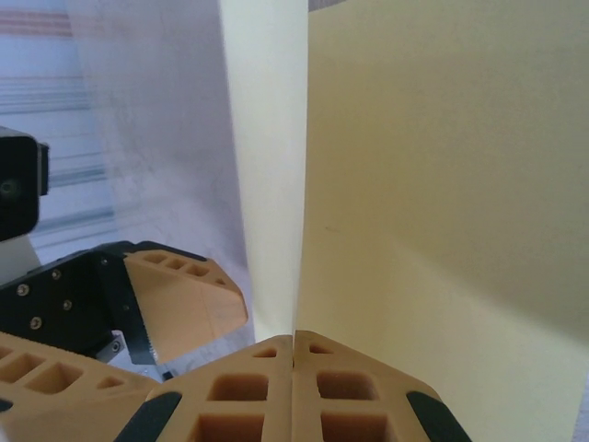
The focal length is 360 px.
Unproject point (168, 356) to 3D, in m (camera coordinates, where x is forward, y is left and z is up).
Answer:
(0.181, 0.062, -0.069)

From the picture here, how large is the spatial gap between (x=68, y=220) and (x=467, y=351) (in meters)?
0.641

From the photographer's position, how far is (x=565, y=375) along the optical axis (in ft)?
0.282

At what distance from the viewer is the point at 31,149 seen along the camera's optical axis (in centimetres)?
14.7

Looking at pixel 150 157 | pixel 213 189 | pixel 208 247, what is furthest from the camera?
pixel 150 157

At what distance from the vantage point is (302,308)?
0.579 feet

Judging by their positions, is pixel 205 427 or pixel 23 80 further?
pixel 23 80

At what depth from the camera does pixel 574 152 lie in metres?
0.074

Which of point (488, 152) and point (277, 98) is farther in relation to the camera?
point (277, 98)

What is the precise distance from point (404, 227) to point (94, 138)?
0.593 meters

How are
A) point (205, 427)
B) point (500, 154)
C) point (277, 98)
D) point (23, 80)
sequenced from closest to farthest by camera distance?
1. point (205, 427)
2. point (500, 154)
3. point (277, 98)
4. point (23, 80)

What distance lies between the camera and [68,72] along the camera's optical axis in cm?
53.4

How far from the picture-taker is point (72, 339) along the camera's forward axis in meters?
0.162

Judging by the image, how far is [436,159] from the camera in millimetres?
100

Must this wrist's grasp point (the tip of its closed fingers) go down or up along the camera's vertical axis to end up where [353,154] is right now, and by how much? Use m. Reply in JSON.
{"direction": "up", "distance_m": 0.056}

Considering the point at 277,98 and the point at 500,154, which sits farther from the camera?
the point at 277,98

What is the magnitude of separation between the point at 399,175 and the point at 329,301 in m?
0.070

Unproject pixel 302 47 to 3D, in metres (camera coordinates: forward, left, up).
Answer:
(0.131, -0.004, 0.062)

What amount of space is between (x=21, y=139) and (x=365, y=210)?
136 millimetres

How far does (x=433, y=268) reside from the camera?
10.9 centimetres

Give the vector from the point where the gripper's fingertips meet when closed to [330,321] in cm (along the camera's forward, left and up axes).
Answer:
(6.6, -1.6, -1.1)

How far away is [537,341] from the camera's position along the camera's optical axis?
0.089 m

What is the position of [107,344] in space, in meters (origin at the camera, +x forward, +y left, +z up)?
(0.184, 0.095, -0.064)

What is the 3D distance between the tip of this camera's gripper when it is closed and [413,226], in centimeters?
5.1

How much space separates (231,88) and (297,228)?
7.9 centimetres

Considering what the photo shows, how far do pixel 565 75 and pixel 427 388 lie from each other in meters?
0.067

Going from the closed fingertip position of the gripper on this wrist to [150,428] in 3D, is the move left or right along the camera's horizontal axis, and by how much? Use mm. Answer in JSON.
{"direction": "left", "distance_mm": 22}
